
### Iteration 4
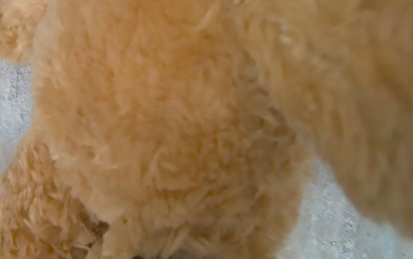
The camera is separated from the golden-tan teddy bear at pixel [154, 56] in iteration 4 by 0.088 m.
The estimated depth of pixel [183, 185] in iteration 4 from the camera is 0.093 m.

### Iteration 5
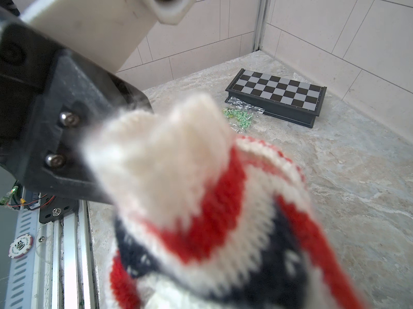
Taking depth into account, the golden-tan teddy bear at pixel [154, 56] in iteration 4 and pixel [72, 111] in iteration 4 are 0.032 m apart.

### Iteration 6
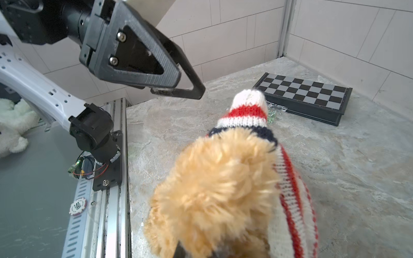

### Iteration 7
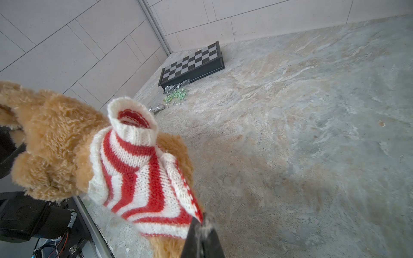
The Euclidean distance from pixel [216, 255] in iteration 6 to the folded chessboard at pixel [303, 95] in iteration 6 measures 0.558 m.

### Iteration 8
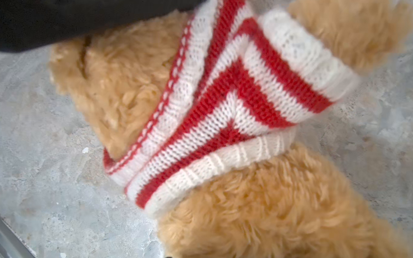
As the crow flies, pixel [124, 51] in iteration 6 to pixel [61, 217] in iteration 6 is 0.422 m.
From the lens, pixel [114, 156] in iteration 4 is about 0.094 m away.
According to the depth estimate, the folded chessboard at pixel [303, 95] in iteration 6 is 0.533 m from the camera.
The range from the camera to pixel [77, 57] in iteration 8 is 0.103 m.
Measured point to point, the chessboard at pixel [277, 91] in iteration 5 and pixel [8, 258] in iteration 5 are 0.688 m apart.
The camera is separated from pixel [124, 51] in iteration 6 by 0.158 m.
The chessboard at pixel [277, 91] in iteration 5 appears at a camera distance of 0.502 m.
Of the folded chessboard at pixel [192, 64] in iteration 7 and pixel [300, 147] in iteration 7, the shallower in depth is pixel [300, 147] in iteration 7.
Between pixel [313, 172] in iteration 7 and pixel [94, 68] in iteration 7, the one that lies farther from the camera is pixel [94, 68] in iteration 7.
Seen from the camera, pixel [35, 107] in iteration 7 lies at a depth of 0.149 m.
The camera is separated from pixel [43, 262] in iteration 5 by 0.293 m.
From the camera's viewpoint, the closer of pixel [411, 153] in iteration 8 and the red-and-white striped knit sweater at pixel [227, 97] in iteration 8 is the red-and-white striped knit sweater at pixel [227, 97] in iteration 8.
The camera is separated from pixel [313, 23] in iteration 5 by 0.557 m.
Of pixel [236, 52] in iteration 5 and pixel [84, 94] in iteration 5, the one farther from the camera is pixel [236, 52] in iteration 5.
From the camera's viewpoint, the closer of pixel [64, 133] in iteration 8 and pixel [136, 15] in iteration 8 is pixel [136, 15] in iteration 8.
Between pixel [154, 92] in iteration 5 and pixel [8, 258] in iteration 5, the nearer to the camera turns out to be pixel [8, 258] in iteration 5.
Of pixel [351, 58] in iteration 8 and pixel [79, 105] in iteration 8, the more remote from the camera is pixel [79, 105] in iteration 8.
